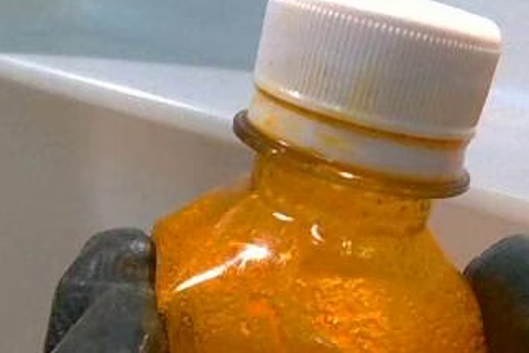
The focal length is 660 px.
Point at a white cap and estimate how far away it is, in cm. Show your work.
Location: (378, 59)
Edge pixels: (258, 52), (482, 105)
Size in pixels = √((482 - 258)² + (105 - 52)²) = 230 px
Real size ≈ 2.6 cm
Depth = focal length × real size / size in pixels = 660 × 2.6 / 230 = 7.5 cm
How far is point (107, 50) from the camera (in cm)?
23.3
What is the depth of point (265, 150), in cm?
8.0
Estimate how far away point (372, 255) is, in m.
0.082
